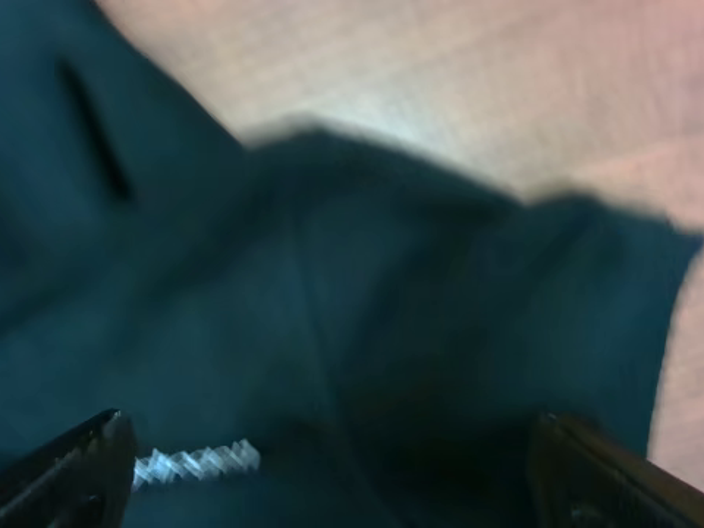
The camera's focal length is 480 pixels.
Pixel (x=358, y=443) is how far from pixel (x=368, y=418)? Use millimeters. 11 millimeters
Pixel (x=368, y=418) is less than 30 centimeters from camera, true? yes
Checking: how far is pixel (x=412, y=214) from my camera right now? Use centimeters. Maybe 20.7 centimeters.
